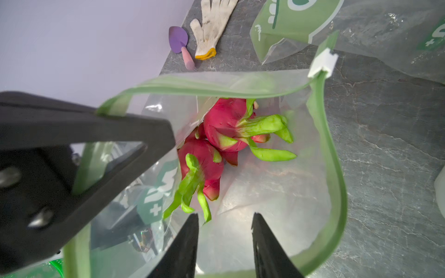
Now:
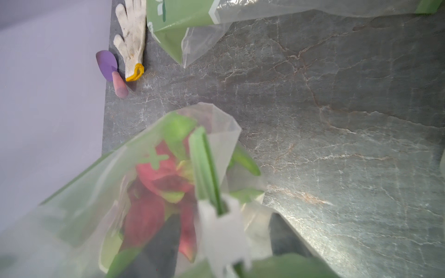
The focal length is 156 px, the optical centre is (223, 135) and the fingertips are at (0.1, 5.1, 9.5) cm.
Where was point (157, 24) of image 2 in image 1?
[265, 28]
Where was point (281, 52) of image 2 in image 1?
[340, 78]
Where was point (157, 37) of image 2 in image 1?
[260, 36]
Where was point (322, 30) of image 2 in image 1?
[376, 73]
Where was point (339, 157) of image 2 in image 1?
[364, 162]
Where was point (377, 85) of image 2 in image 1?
[405, 121]
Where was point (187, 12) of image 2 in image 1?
[293, 29]
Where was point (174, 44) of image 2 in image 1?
[266, 45]
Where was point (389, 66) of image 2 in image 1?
[417, 111]
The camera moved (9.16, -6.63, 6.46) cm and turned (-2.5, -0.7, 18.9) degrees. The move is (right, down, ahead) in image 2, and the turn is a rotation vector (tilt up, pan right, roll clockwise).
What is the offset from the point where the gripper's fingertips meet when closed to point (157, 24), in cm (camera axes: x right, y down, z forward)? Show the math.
Match in image 1: (265, 28)
Lens distortion: small
Without the rotation = (265, 28) rotated by (2.5, 0.7, -18.9) degrees = (229, 9)
Disparity in x = 229 - 157 = 72 px
Pixels from centre = 229 - 223 = 6 px
Depth = (focal length · move right - pixels from centre · move ahead) / disparity = (156 · 9.16 - 6 · 6.46) / 72 = (1428.96 - 38.76) / 72 = 1390.2 / 72 = 19.3 cm
Right of the camera ≈ -8.2 cm
Down from the camera ≈ -12.8 cm
From the fingertips = (right, down, depth) - fingertips = (-8.2, -12.8, 19.3) - (0.1, 5.1, 9.5) = (-8.3, -17.9, 9.8) cm
Between the fingers? no
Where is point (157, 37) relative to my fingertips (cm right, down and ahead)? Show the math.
Match in image 1: (260, 36)
Lens distortion: small
Without the rotation = (260, 36) rotated by (2.5, 0.7, -18.9) degrees = (227, 19)
Disparity in x = 227 - 157 = 70 px
Pixels from centre = 227 - 223 = 4 px
Depth = (focal length · move right - pixels from centre · move ahead) / disparity = (156 · 9.16 - 4 · 6.46) / 70 = (1428.96 - 25.84) / 70 = 1403.12 / 70 = 20.0 cm
Right of the camera ≈ -8.5 cm
Down from the camera ≈ -11.7 cm
From the fingertips = (right, down, depth) - fingertips = (-8.5, -11.7, 20.0) - (0.1, 5.1, 9.5) = (-8.6, -16.8, 10.5) cm
Between the fingers? no
